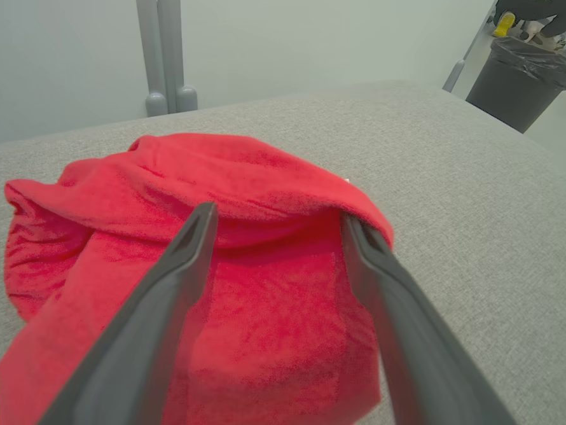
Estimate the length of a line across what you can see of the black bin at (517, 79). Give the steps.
True size: about 23.9 cm
Edge pixels: (487, 62), (553, 100)
Size in the image = sqrt((553 - 487)^2 + (100 - 62)^2) = 76 px
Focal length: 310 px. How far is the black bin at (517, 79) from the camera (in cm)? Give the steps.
Distance from the camera = focal length * true size / size in the image = 310 * 23.9 / 76 = 97.5 cm
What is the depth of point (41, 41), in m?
0.457
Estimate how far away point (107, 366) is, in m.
0.056
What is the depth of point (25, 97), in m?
0.494
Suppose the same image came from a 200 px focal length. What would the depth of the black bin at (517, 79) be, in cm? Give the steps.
Distance from the camera = focal length * true size / size in the image = 200 * 23.9 / 76 = 62.9 cm
